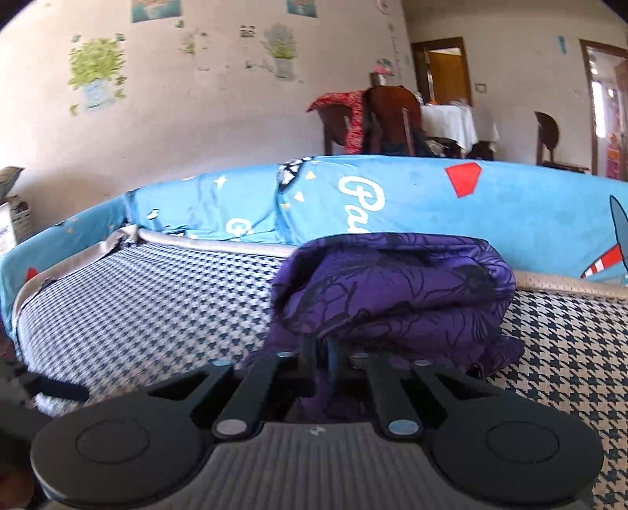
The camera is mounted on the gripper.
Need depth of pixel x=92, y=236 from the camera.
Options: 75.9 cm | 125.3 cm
75.9 cm
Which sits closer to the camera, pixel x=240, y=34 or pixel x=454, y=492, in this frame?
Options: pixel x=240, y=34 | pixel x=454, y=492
pixel x=454, y=492
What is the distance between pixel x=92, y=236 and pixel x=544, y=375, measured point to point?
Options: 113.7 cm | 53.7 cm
113.7 cm
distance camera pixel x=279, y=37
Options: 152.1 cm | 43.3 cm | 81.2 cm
152.1 cm
